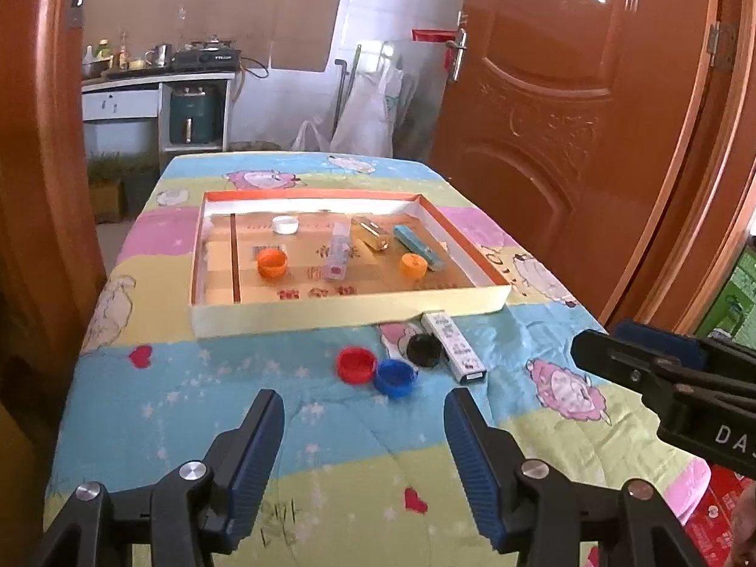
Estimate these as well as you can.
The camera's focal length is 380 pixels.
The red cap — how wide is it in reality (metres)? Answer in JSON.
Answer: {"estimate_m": 0.029}
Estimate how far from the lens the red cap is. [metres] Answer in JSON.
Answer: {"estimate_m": 0.278}
